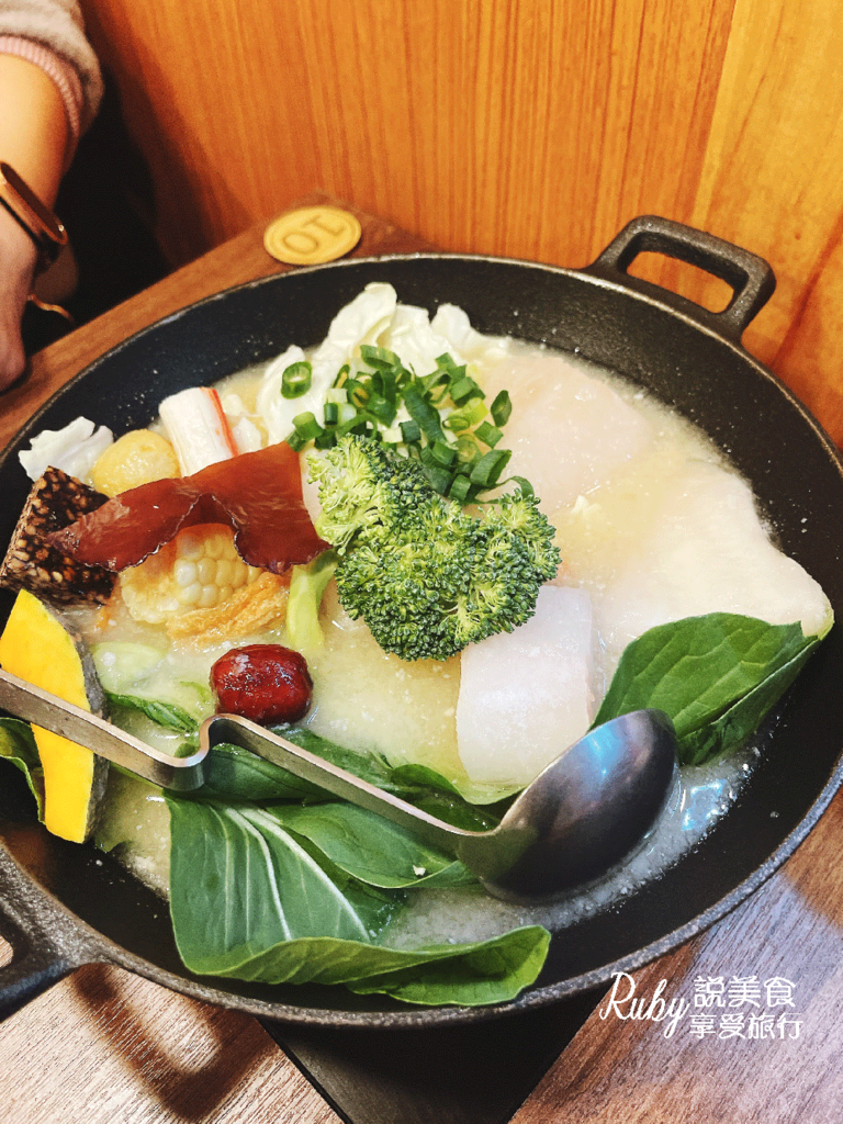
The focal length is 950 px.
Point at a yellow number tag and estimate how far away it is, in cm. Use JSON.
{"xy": [312, 235], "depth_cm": 42.2}
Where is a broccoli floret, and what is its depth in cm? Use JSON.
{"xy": [427, 553], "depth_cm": 27.1}
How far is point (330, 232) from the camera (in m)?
0.42
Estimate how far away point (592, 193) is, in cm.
36.8
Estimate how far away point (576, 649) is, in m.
0.27
